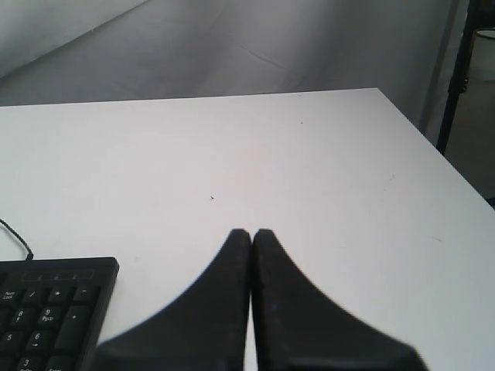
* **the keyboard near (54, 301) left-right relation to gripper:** left
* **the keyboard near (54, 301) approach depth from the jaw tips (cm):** 12.6
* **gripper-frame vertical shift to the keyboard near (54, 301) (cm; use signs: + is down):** 11.0
